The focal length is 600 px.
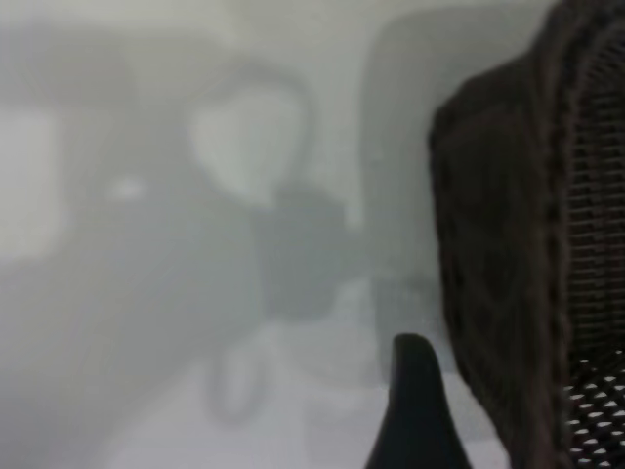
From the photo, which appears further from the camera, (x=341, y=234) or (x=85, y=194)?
(x=341, y=234)

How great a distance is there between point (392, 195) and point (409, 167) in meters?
0.015

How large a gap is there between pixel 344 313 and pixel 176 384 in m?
0.078

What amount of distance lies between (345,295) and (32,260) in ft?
0.416

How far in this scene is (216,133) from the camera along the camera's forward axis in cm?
24.0

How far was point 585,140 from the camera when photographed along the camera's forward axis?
0.289m

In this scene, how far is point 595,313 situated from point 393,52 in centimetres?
16.3

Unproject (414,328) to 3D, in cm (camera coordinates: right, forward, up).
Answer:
(4.5, 28.2, -4.1)

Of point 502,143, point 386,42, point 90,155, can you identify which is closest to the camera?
point 502,143

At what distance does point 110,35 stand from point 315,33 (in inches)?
3.18

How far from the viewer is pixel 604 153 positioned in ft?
0.960

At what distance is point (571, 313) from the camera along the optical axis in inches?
11.74

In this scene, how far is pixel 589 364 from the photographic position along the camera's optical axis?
0.303 meters

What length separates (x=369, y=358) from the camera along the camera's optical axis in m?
0.275

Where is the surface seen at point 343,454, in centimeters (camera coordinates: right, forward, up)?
(1.1, 27.6, -9.8)

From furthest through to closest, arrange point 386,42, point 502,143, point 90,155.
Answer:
point 386,42 > point 90,155 > point 502,143

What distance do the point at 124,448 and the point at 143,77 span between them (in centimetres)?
14.7

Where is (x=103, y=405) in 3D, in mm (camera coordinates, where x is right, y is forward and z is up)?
(-85, 237, -64)

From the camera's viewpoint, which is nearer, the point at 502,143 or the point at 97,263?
the point at 502,143

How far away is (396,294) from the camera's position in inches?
10.89

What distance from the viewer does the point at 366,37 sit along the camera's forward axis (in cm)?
25.8

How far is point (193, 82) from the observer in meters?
0.235

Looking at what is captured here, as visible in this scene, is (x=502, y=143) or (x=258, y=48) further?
(x=258, y=48)
